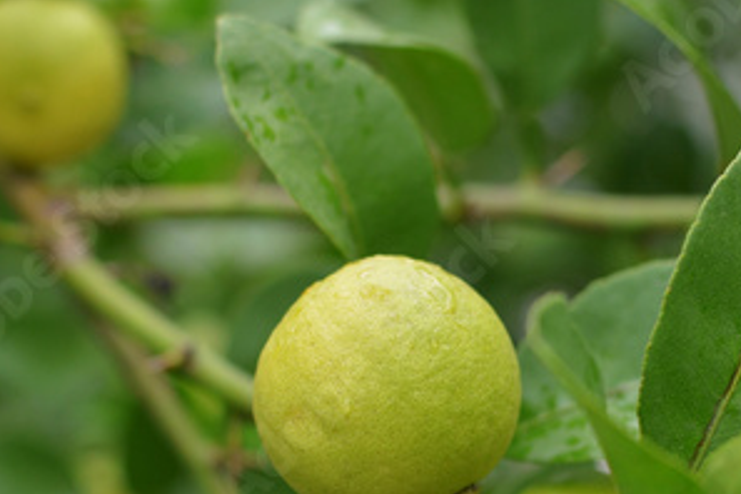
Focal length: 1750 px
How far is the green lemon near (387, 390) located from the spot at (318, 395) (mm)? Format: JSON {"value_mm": 11}
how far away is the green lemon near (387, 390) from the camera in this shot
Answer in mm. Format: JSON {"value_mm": 266}
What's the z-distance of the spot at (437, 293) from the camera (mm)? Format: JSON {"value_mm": 273}
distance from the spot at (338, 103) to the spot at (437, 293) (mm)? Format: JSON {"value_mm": 55}
